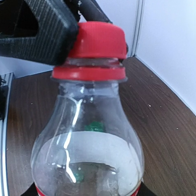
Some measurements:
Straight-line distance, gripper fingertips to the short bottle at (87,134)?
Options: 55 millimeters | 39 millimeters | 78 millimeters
55 millimeters
